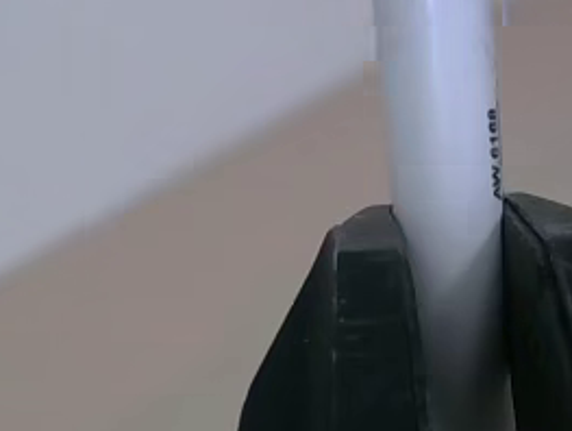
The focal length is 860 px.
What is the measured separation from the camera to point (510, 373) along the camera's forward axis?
0.09m

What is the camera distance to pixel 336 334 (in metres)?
0.07

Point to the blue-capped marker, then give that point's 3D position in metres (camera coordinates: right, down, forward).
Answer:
[438,77], at (0.016, -0.015, 0.090)

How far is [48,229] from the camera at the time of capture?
590mm

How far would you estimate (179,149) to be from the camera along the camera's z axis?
611 mm

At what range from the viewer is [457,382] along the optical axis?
0.09 meters

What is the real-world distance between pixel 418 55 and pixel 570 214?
0.075ft

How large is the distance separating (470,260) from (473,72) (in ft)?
0.07

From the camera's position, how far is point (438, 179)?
0.09m

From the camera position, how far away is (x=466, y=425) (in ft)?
0.30

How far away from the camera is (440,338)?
0.300ft

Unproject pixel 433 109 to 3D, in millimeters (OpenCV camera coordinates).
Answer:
(16, -11, 90)

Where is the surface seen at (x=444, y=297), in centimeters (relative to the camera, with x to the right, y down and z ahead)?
(1.7, 0.9, 9.1)

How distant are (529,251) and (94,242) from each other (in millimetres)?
536
